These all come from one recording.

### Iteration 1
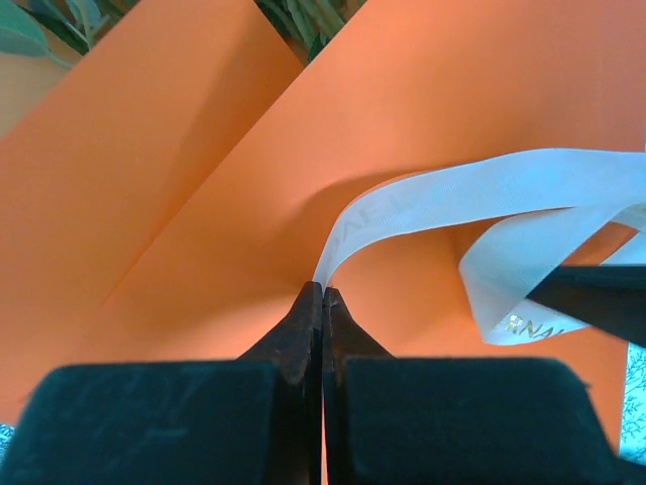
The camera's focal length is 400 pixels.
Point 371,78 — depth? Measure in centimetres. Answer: Roughly 12.1 cm

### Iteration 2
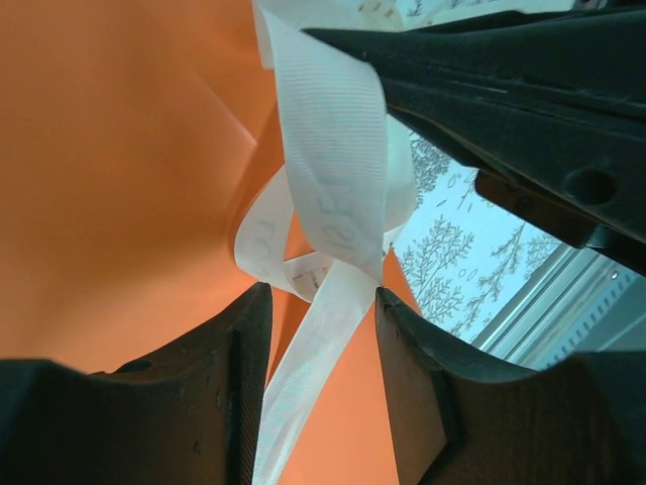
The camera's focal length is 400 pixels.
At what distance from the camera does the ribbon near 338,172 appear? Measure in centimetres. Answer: Roughly 10.5 cm
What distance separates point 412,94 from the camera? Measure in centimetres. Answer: Roughly 9.5 cm
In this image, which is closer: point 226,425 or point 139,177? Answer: Point 226,425
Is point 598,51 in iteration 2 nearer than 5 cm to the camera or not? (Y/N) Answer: N
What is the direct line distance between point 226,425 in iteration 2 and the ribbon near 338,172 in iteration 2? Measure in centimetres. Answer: Roughly 6.7 cm
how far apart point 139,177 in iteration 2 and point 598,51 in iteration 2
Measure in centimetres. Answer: Roughly 15.6 cm
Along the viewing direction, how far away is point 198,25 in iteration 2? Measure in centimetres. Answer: Roughly 15.4 cm
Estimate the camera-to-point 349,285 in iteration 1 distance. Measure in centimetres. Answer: Roughly 15.1 cm
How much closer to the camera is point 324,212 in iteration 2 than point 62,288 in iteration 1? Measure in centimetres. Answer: 2.0 cm
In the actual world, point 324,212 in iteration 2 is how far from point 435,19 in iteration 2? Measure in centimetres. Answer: Roughly 15.8 cm
